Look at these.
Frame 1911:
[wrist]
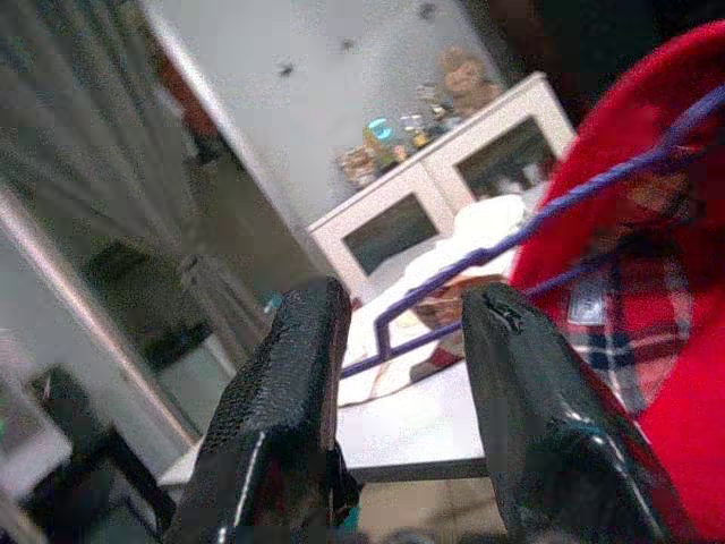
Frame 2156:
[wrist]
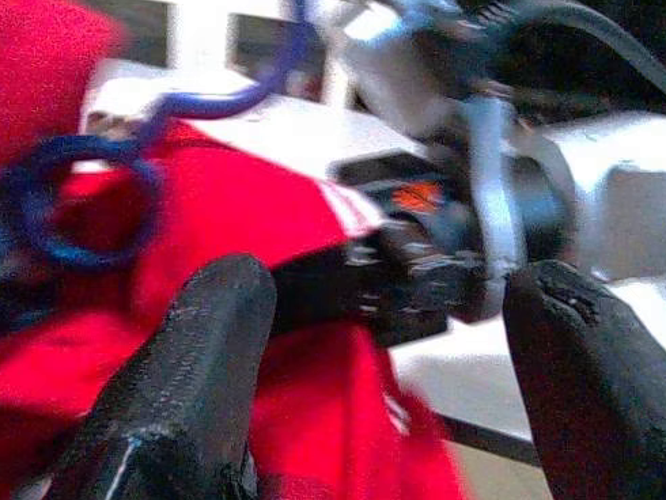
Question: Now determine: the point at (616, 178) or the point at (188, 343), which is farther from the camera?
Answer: The point at (616, 178)

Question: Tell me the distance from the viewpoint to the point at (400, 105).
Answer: 16.7cm

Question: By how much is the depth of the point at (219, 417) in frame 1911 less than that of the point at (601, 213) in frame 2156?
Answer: 12.1cm

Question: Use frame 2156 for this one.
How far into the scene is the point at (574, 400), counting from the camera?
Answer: 7.2cm

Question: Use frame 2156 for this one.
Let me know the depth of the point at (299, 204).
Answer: 14.1cm

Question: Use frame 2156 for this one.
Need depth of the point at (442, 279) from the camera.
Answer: 15.5cm

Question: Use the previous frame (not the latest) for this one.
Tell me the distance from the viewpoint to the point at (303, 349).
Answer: 6.8cm

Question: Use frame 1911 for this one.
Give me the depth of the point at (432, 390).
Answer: 40.8cm

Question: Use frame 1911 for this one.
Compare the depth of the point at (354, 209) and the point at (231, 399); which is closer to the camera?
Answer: The point at (231, 399)

